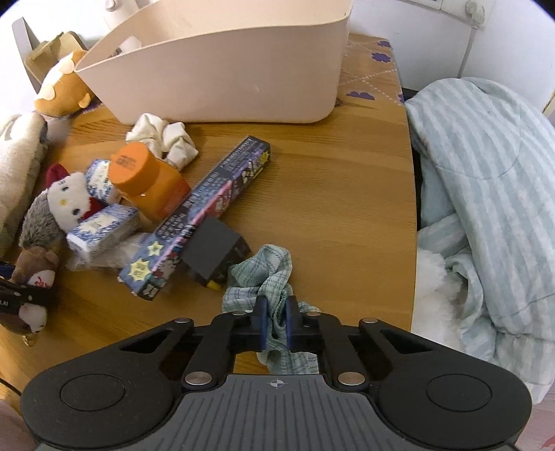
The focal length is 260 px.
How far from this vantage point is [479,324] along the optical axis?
19.5cm

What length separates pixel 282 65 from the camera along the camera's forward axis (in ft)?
0.520

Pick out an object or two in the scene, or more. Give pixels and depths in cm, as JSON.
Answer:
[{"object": "pink container", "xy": [222, 66], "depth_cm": 16.5}, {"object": "orange jar", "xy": [145, 180], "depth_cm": 15.9}, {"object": "green checked cloth", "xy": [263, 270], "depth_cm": 13.8}, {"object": "wooden table", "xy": [329, 194], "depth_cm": 20.0}, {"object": "cream scrunchie", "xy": [163, 137], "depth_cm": 22.1}, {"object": "striped pale-blue blanket", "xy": [485, 194], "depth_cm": 18.5}]

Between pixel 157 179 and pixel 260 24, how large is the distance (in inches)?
10.72

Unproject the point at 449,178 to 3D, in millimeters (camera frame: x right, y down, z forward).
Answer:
(162, -59, 206)

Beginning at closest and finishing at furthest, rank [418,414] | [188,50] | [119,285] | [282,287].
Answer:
1. [418,414]
2. [282,287]
3. [188,50]
4. [119,285]

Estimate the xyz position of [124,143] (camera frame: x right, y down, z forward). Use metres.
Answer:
(-0.182, -0.112, 0.247)

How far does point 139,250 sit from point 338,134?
195mm

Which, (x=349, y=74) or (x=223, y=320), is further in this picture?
(x=349, y=74)

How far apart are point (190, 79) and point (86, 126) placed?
0.761 feet

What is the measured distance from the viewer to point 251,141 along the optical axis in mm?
208

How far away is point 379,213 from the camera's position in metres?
0.192

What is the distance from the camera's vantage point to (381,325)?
0.082 meters

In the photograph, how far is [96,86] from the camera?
7.28 inches

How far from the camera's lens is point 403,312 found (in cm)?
16.5

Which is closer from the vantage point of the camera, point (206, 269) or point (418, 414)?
point (418, 414)

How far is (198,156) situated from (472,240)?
0.875 ft

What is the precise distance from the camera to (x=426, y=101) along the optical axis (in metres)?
0.242
